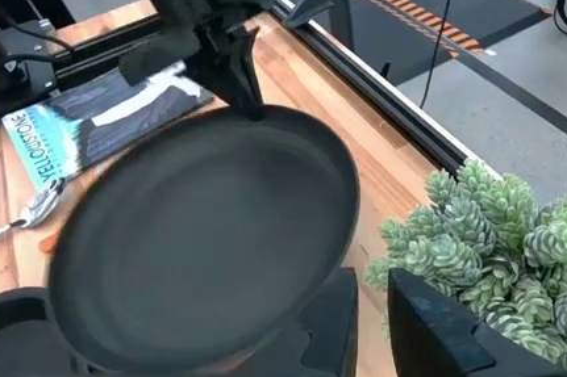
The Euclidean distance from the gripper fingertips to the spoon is 0.442 m.
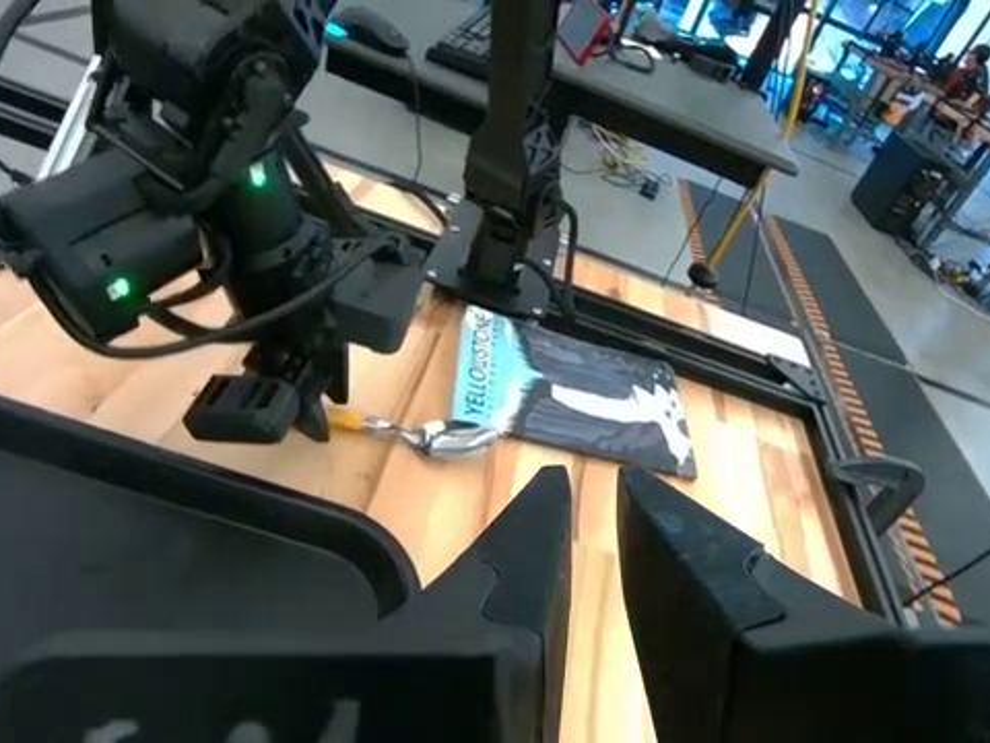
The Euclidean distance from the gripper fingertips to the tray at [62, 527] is 0.374 m.
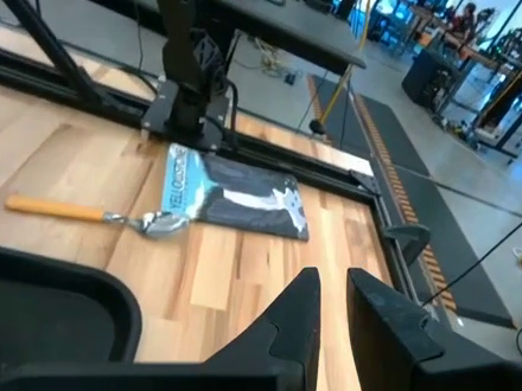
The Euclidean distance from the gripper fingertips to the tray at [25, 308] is 0.357 m.
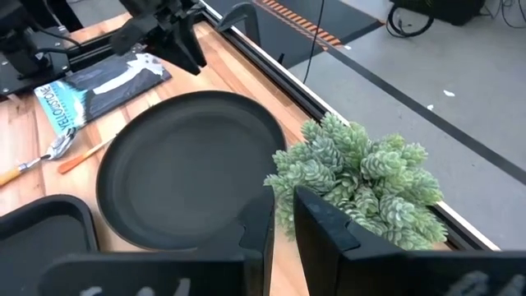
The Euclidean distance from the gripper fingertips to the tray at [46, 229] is 0.383 m.
